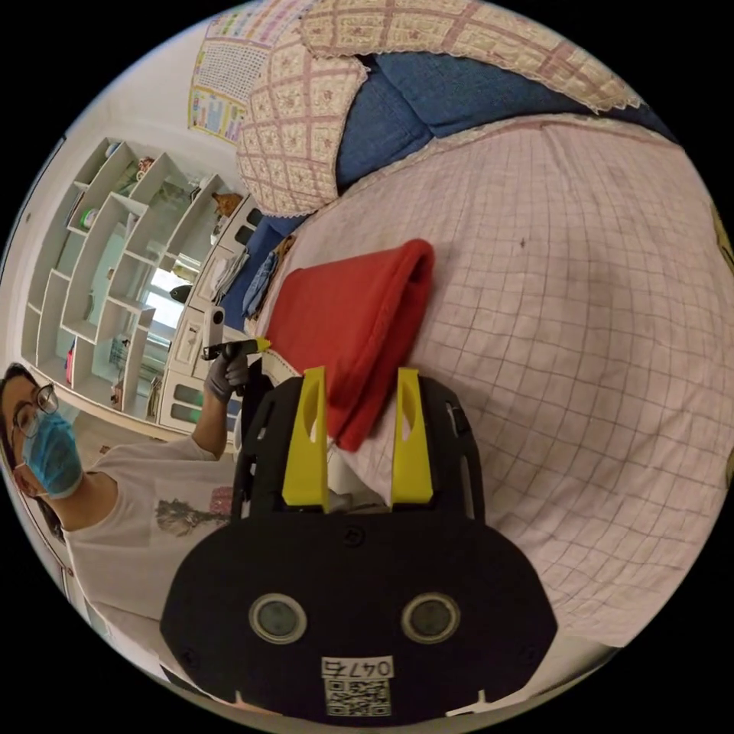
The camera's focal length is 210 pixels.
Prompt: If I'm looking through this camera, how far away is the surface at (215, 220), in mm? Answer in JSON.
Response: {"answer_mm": 1222}

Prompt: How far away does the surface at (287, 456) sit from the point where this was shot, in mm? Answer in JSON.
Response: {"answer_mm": 70}

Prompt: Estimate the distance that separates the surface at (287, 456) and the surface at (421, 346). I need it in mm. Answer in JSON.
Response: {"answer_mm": 129}

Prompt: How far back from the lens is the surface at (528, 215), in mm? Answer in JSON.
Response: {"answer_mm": 119}

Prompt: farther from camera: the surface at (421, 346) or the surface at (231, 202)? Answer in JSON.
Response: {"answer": "surface at (231, 202)"}

